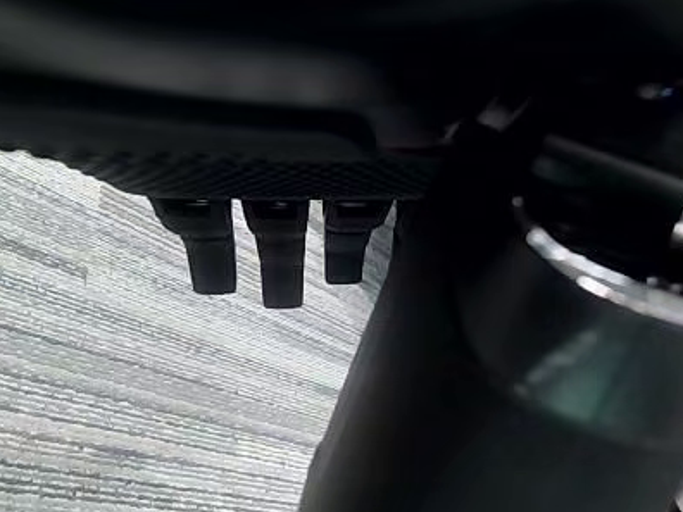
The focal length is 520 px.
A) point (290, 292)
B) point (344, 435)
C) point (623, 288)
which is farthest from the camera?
point (290, 292)

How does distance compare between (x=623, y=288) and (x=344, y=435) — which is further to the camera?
(x=344, y=435)

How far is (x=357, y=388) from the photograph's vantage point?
0.071 m

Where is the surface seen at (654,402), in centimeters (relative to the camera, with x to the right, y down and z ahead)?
(2.9, 1.4, 4.9)

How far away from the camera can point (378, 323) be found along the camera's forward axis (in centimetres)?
6.9

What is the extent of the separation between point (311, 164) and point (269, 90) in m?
0.025

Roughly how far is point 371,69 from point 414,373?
0.034m

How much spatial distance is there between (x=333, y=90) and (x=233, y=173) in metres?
0.036

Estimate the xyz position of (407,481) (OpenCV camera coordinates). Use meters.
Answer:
(0.008, 0.026, 0.062)

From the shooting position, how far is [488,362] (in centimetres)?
5.4

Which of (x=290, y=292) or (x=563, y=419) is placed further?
(x=290, y=292)

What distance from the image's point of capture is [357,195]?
94 mm

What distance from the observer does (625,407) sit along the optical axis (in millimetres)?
49

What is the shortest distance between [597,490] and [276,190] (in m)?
0.066

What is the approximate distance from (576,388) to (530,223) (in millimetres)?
17

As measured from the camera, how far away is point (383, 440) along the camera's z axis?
65 mm

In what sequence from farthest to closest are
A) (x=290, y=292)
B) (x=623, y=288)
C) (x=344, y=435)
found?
1. (x=290, y=292)
2. (x=344, y=435)
3. (x=623, y=288)

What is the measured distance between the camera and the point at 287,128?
0.064 metres

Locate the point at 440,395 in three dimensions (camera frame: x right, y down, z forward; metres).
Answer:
(0.011, 0.015, 0.058)

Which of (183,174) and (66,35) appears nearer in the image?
(66,35)

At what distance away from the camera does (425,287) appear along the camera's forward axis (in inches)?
2.41

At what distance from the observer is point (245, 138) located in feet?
0.217

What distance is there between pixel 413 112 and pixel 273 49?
0.70 inches
